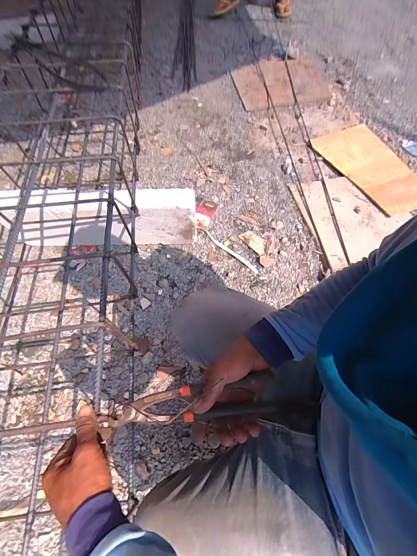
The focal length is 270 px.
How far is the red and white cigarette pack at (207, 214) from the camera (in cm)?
99.7
